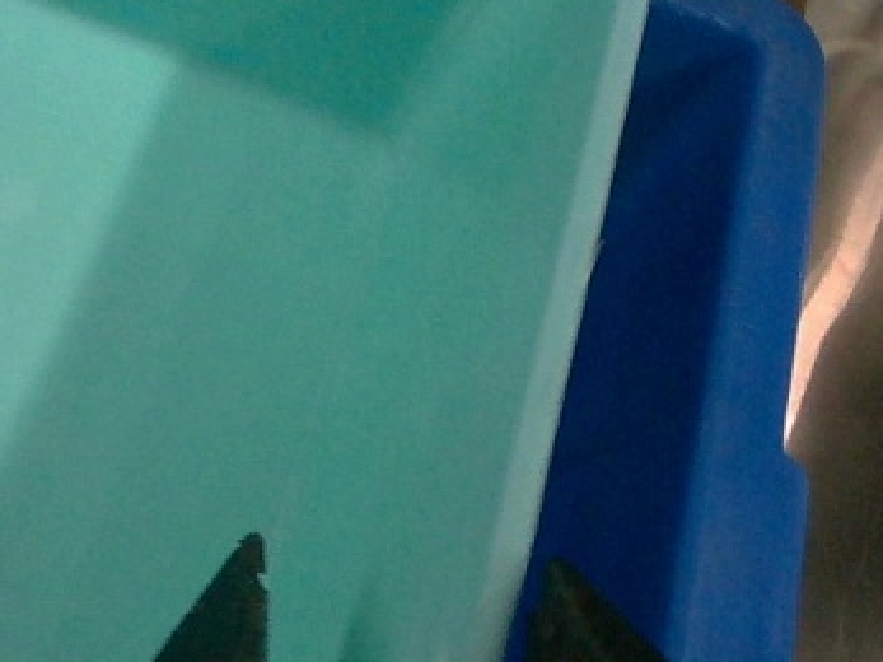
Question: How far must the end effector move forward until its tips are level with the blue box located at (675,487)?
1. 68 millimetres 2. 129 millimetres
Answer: 1. 68 millimetres

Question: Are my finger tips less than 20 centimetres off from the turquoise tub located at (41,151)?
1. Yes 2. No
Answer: 1. Yes

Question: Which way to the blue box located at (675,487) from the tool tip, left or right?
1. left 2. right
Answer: 2. right

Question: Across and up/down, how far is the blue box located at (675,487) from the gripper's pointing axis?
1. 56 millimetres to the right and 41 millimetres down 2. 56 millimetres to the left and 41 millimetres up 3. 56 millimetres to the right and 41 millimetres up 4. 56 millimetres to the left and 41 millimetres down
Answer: 1. 56 millimetres to the right and 41 millimetres down

